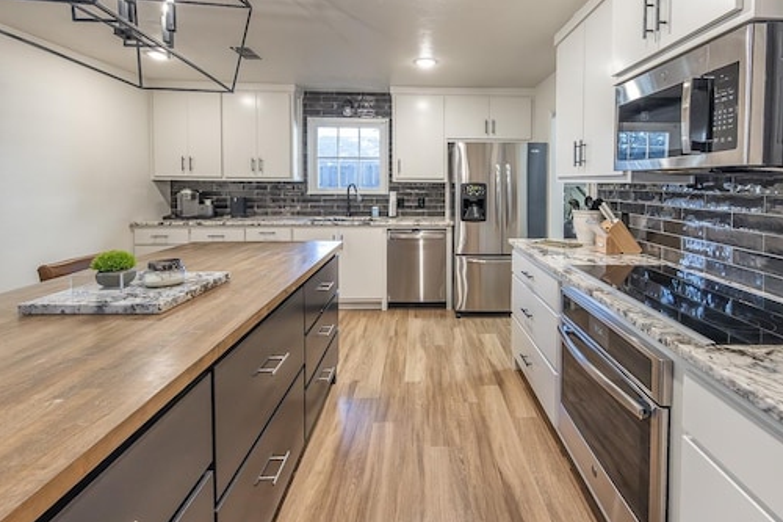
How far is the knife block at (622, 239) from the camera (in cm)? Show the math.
Endpoints: (604, 248), (642, 248)
True size ≈ 19.6 cm
Size in pixels = 642 - 604 = 38 px
Focal length ≈ 550 px
Distance = focal length * true size / size in pixels = 550 * 19.6 / 38 = 283.7 cm
